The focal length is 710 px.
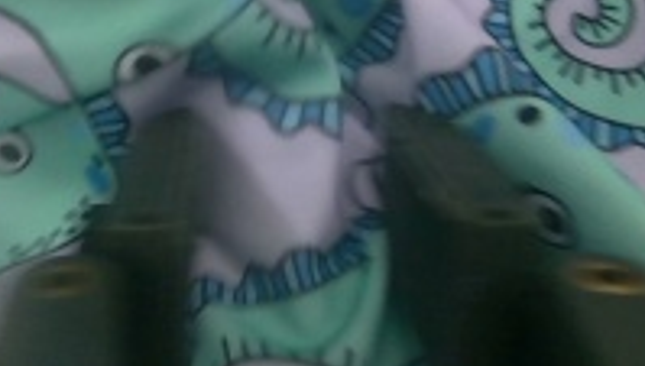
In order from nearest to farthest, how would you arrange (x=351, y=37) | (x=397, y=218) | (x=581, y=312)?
(x=581, y=312)
(x=397, y=218)
(x=351, y=37)

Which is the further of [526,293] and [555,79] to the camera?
[555,79]

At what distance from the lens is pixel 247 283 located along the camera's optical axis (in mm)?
92

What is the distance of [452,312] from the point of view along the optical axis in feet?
0.258

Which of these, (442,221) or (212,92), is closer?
(442,221)

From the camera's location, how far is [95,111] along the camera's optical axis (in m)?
0.101

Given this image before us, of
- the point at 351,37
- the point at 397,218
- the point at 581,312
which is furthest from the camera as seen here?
the point at 351,37

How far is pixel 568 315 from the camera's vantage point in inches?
2.74

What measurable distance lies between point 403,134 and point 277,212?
19mm

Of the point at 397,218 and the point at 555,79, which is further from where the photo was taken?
the point at 555,79

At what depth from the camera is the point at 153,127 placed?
0.095 metres

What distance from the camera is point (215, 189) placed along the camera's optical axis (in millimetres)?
95

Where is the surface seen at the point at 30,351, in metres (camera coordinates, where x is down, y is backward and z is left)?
(0.014, -0.059, 0.025)

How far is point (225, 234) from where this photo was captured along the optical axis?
9.4cm

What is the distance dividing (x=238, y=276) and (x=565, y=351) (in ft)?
0.133

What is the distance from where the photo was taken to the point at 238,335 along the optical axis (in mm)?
91

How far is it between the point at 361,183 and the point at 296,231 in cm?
1.1

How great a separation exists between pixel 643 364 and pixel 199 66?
0.225 feet

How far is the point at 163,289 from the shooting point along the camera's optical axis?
0.238 ft

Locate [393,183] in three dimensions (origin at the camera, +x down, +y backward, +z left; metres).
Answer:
(0.000, -0.091, -0.009)

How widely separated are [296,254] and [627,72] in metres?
0.064

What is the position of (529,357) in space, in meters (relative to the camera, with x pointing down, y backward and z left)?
(0.017, -0.076, -0.020)
